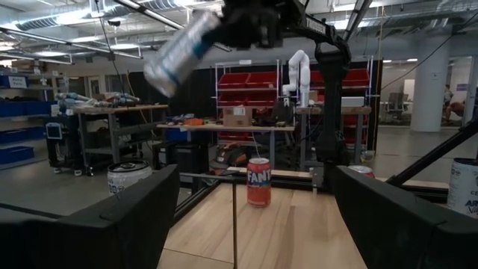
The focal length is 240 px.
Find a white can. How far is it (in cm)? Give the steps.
Position in the image: (127, 172)
Edge pixels: (108, 182), (147, 162)
Size in the image = sqrt((147 - 108)^2 + (182 - 162)^2) = 44 px
Physical size: about 5.6 cm
Distance = focal length * physical size / size in the image = 240 * 5.6 / 44 = 30.5 cm
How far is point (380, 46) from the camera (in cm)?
464.0
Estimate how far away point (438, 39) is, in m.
4.498
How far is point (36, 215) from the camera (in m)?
2.341
